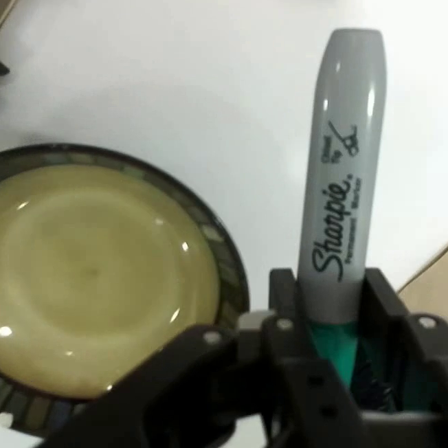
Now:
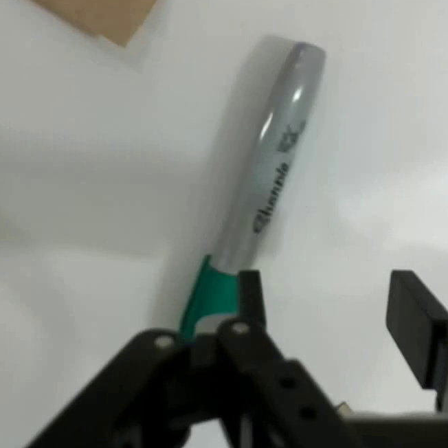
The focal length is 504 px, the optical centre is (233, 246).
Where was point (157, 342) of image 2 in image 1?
on the gripper
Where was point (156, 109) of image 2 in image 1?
[345, 25]
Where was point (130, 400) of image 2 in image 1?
on the gripper
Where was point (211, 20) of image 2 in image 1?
out of view
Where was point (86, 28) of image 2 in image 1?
out of view
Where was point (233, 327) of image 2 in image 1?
on the gripper
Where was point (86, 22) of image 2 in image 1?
out of view
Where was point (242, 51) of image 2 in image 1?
out of view
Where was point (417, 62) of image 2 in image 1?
out of view
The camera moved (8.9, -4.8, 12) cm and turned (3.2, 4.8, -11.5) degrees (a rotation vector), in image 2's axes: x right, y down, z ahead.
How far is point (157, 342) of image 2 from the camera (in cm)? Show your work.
Same point in image 1: it moves with the camera, so can't triangulate
Depth by eye ~ 11.6 cm
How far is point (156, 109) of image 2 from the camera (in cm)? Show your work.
Same point in image 1: (345, 25)
Lens distortion: small
Corrected for the turn = (345, 25) rotated by (-3.2, -4.8, 11.5) degrees = (337, 83)
Disparity in x = 337 - 156 = 181 px
Pixels from centre = 337 - 233 = 104 px
Depth = (focal length * move right - pixels from centre * move ahead) / disparity = (504 * 8.9 - 104 * 12) / 181 = (4485.6 - 1248) / 181 = 3237.6 / 181 = 17.9 cm
